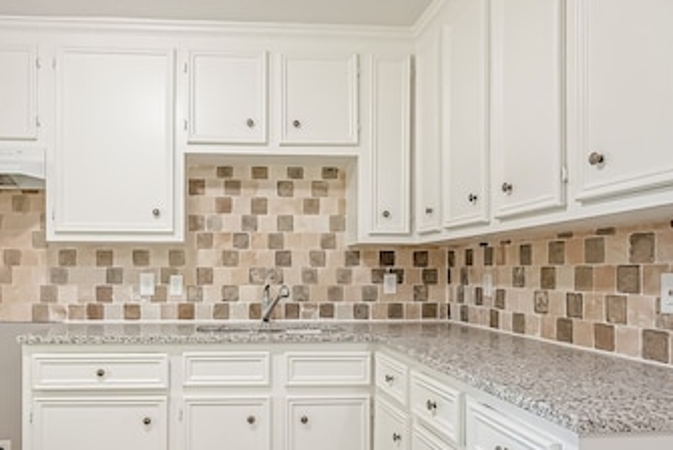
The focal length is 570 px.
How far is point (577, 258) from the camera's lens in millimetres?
2260

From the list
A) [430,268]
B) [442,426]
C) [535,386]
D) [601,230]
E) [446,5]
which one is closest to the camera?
[535,386]

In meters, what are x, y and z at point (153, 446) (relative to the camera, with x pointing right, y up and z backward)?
(-0.81, -0.98, -2.38)

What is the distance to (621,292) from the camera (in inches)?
79.4

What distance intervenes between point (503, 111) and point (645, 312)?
78cm

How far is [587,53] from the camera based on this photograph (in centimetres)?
167

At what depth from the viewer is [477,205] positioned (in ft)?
7.52

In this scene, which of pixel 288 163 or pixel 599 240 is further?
pixel 288 163

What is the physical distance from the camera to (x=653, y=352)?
73.0 inches

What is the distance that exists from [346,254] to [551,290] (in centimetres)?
112

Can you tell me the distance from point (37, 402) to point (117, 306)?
28.7 inches

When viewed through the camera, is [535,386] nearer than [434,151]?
Yes

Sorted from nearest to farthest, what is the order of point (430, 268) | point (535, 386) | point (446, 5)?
1. point (535, 386)
2. point (446, 5)
3. point (430, 268)

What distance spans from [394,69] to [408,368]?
1540mm

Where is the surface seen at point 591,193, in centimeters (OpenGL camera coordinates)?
(65, 7, -163)

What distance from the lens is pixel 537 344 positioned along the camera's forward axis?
231cm

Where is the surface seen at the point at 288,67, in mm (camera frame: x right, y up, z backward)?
(-255, 761, -2874)

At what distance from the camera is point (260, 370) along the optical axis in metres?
2.52

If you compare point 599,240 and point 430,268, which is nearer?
point 599,240

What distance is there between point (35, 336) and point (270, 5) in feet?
5.91

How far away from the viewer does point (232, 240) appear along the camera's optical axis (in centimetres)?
306

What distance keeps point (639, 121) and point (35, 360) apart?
2306 mm

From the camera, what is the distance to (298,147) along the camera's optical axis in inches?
113
